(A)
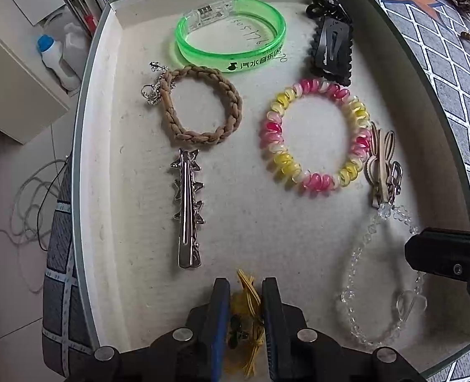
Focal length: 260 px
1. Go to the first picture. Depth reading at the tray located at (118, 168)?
Close to 14.5 cm.
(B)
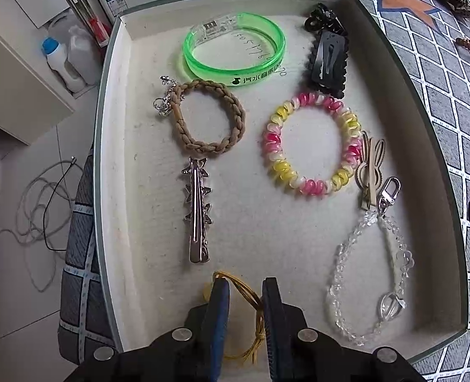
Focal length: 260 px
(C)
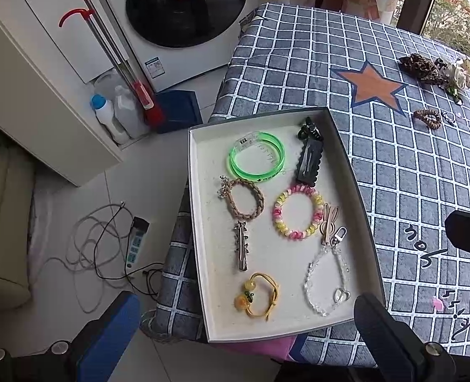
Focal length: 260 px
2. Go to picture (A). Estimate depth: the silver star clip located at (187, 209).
That's 13.1 cm.
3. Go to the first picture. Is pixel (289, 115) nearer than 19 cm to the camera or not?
Yes
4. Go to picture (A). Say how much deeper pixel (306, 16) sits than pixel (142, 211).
Estimated 3.6 cm.
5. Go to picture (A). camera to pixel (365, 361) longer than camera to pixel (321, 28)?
No
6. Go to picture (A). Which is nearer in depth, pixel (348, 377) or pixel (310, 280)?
Pixel (348, 377), I think.
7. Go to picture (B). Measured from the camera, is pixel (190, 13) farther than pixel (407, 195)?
Yes
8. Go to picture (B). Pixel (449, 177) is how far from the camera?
About 12.0 cm.
